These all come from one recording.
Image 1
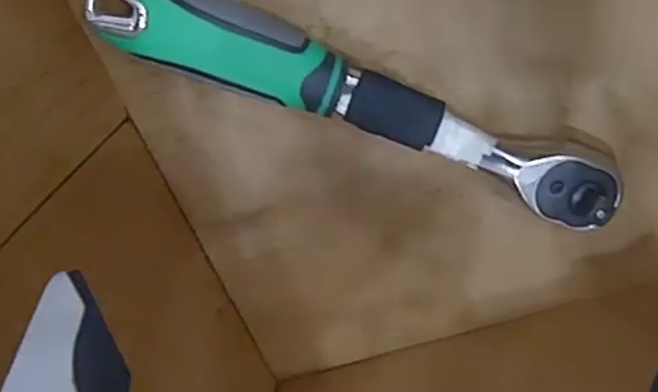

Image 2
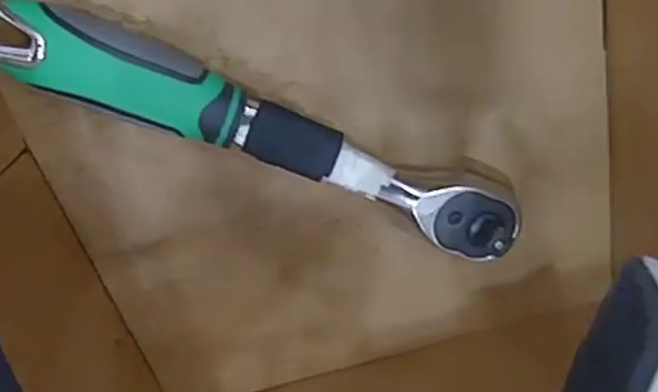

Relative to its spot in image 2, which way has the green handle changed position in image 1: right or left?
right

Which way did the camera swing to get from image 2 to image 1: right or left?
left

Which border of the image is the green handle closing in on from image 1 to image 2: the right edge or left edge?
left edge

